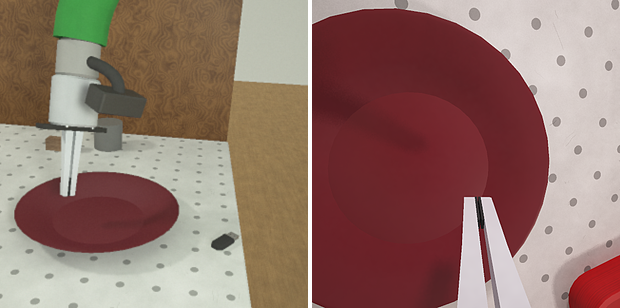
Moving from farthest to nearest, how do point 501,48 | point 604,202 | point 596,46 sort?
point 604,202 > point 596,46 > point 501,48

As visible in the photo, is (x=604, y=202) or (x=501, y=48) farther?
(x=604, y=202)

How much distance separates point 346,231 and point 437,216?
6.5cm

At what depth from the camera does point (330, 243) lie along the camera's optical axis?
0.13 meters

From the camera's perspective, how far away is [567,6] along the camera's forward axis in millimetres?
163

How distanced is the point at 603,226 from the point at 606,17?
0.673 ft

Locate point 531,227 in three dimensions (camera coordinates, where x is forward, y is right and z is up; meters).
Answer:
(0.157, 0.054, -0.059)

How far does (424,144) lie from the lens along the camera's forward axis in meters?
0.15

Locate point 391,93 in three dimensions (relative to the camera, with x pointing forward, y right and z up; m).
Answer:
(0.136, -0.053, 0.043)

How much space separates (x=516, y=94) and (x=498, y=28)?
5.7 centimetres

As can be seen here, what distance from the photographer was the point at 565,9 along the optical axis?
0.16 m

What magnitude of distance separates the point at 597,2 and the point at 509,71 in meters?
0.12

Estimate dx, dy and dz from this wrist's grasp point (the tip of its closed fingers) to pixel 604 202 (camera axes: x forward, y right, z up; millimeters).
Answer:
(82, 139, -22)

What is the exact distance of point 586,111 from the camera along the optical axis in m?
0.18

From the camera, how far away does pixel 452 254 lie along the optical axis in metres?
0.16

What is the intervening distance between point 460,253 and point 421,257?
0.103 feet

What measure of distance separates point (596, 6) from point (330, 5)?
0.21 meters

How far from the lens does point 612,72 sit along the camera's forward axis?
0.18m

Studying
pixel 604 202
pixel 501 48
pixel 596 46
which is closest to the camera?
pixel 501 48

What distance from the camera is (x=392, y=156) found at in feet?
0.47

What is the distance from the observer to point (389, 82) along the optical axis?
132 mm

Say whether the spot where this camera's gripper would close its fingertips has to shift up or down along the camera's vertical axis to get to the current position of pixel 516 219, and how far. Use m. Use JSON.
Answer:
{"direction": "down", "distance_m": 0.025}

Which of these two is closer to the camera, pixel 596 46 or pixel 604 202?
pixel 596 46

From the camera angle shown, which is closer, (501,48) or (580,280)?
(501,48)

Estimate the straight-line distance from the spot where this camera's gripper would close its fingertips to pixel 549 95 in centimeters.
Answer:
11.6

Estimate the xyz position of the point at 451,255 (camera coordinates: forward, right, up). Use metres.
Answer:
(0.158, -0.012, -0.083)
